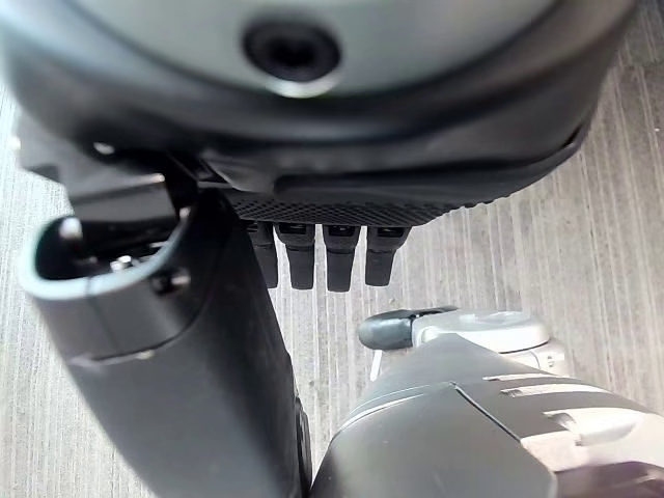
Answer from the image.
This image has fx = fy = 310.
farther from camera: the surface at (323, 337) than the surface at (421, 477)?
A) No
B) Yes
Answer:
B
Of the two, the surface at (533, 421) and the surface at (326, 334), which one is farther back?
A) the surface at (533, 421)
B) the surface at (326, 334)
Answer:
B
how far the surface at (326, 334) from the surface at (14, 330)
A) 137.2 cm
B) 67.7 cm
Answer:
B
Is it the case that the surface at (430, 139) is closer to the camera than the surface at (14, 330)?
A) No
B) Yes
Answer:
B
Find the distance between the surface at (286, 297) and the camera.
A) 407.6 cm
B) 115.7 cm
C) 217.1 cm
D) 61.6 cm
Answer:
D
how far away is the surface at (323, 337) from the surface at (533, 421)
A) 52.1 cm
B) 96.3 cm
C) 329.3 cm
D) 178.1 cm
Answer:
A
